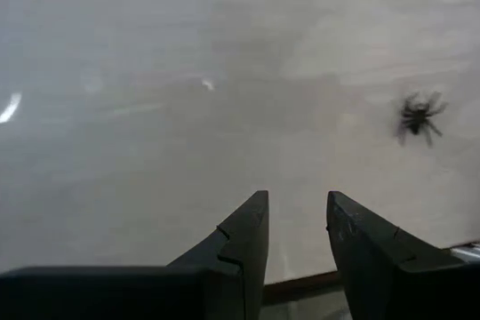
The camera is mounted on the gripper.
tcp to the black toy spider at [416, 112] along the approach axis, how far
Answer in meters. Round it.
Approximately 0.08 meters.
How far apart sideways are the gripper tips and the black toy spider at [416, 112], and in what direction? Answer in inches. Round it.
From here, 3 inches to the right.
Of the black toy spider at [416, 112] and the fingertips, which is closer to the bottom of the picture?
The fingertips are nearer the bottom of the picture than the black toy spider at [416, 112].
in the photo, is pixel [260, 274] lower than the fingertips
Yes.
